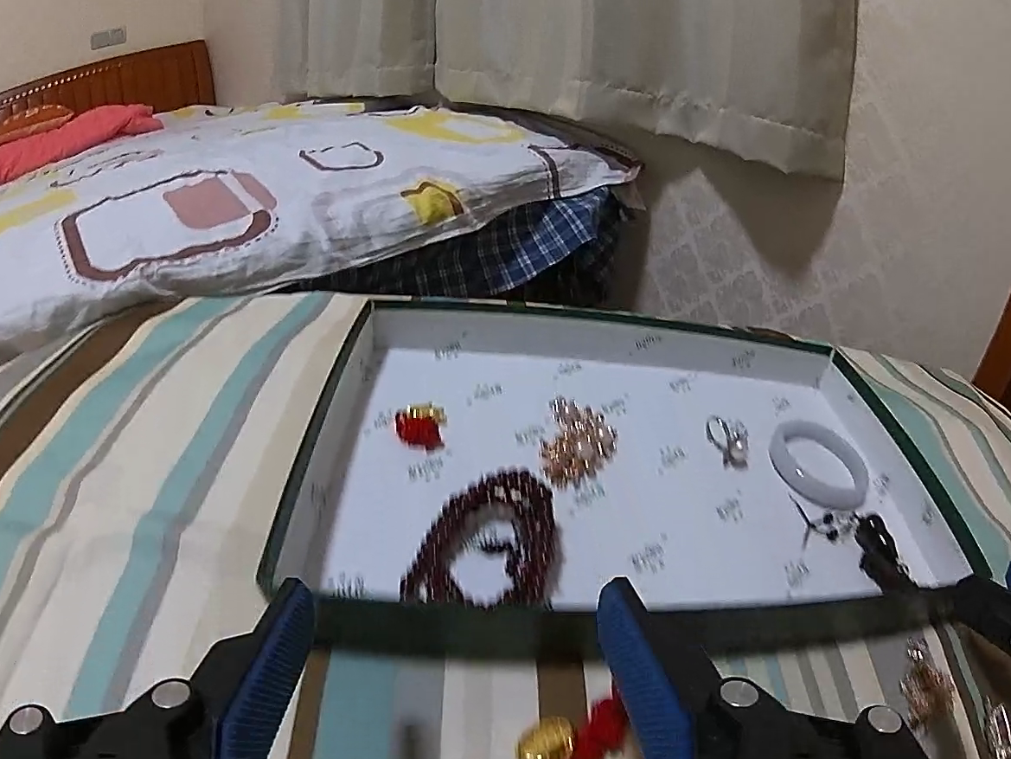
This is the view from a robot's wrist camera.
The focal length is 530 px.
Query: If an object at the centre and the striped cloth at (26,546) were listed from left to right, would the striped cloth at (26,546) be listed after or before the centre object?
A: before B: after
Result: A
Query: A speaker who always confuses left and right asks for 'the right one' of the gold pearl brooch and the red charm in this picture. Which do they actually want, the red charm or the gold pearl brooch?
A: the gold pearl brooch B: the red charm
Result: B
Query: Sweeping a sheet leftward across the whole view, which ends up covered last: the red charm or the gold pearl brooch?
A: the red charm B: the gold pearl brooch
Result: A
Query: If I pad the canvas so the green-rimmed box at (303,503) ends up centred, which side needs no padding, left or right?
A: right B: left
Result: A
